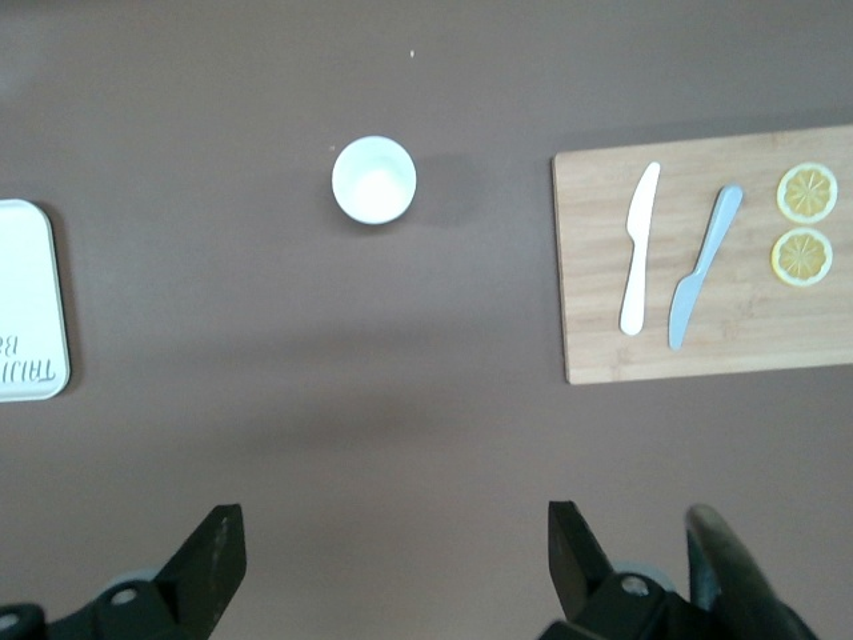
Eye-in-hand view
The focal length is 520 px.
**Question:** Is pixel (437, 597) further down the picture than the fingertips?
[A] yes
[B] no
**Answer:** [A] yes

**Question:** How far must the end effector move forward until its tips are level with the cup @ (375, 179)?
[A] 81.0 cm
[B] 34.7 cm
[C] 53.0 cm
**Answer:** [B] 34.7 cm

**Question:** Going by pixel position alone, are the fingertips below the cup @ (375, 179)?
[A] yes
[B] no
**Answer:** [A] yes

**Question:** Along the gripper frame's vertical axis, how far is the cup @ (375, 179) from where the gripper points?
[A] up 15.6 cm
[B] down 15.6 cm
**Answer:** [A] up 15.6 cm

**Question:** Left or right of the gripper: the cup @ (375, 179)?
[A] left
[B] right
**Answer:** [A] left

